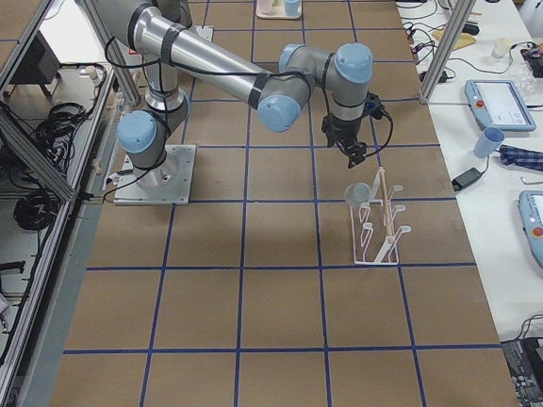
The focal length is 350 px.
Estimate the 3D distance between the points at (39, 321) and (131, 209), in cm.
110.4
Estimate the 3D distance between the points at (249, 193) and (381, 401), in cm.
72.6
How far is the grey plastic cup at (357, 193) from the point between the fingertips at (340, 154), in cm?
12.6
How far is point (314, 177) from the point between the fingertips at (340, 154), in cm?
25.9
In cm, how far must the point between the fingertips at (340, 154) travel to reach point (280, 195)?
29.1
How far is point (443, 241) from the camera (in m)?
1.094
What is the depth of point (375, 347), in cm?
94.4
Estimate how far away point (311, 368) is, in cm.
92.1
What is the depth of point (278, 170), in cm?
124.1
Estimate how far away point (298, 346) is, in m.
0.950
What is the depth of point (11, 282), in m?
1.723
